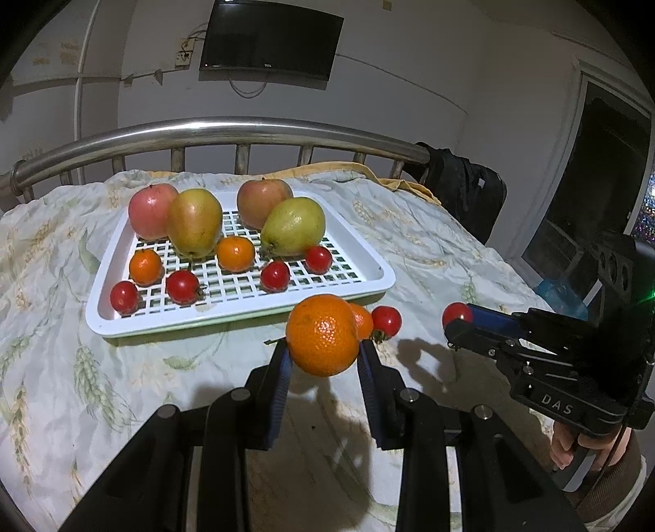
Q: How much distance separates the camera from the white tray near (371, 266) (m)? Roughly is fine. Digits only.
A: 0.30
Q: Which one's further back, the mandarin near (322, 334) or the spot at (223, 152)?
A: spot at (223, 152)
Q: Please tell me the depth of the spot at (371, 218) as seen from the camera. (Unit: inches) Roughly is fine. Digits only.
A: 17
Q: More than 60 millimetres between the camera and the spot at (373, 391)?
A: yes
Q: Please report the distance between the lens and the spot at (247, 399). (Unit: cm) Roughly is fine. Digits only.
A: 8
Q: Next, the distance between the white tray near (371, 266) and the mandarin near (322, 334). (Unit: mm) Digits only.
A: 209
